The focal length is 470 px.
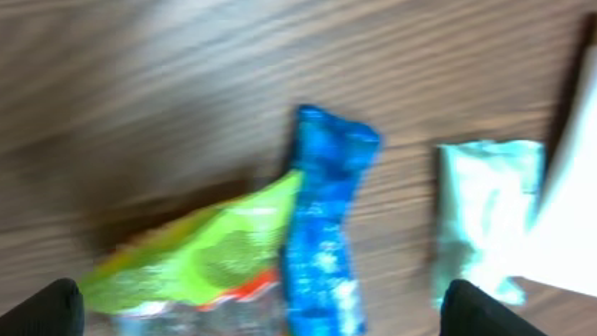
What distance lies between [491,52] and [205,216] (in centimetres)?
23.6

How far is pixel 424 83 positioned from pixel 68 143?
0.241 meters

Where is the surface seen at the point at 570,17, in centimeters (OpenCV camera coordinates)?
(20.0, -11.1, 35.5)

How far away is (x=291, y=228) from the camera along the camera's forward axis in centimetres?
29.3

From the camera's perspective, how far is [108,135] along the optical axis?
27.7 cm

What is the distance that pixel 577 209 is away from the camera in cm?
36.0

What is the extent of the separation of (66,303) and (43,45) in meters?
0.218

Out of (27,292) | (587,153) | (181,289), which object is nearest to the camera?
(181,289)

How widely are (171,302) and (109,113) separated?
0.123 metres

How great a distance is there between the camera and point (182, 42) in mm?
276

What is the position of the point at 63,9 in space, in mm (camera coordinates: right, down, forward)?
(-135, -91, 251)

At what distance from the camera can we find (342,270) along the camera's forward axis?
319mm

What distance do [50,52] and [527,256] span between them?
372 mm

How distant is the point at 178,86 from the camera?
11.11 inches

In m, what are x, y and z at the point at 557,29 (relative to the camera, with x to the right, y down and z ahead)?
(0.190, -0.103, 0.354)

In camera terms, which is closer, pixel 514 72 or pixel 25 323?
pixel 25 323

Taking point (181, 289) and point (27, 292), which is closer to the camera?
point (181, 289)

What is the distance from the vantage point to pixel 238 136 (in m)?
0.303

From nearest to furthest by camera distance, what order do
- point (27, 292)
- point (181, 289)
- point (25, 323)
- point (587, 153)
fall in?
point (25, 323)
point (181, 289)
point (27, 292)
point (587, 153)

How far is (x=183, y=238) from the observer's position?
0.819 ft

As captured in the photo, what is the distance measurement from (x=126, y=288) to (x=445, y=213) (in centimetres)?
22.3

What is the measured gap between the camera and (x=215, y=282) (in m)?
0.277

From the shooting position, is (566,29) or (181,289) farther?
(566,29)
